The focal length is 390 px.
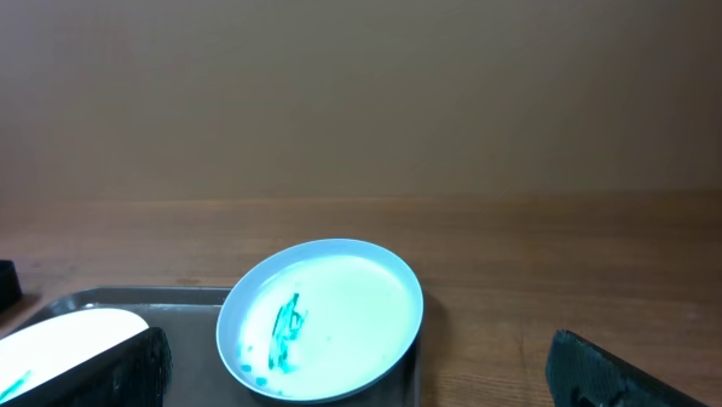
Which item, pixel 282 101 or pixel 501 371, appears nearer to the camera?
pixel 501 371

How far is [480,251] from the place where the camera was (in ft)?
1.50

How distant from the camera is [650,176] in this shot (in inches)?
21.07

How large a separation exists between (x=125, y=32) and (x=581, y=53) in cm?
63.4

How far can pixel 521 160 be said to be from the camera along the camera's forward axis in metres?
0.56

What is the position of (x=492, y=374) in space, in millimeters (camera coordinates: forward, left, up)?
(303, -102, -132)

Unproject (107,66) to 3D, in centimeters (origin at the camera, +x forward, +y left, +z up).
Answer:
(60.7, 39.8, 21.5)

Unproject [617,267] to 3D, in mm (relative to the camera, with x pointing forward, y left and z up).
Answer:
(405, -266, -66)

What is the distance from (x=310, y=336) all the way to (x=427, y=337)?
0.338 ft

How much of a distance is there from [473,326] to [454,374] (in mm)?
58

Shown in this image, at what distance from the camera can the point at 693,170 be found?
0.52 metres

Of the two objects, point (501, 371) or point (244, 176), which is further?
point (244, 176)

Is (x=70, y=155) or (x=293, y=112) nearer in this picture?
(x=293, y=112)

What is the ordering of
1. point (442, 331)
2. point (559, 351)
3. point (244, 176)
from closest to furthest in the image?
point (559, 351), point (442, 331), point (244, 176)

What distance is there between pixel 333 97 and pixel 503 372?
0.41 m

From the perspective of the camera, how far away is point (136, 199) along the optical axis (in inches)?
28.35

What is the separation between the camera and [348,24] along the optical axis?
516mm

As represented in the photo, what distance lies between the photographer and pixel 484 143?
556mm

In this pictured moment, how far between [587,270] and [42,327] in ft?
1.78

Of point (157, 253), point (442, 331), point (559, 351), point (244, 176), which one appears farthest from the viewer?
point (244, 176)

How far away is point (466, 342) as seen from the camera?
33.5cm

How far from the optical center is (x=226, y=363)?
0.31 m

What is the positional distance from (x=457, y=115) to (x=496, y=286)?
25.3 cm
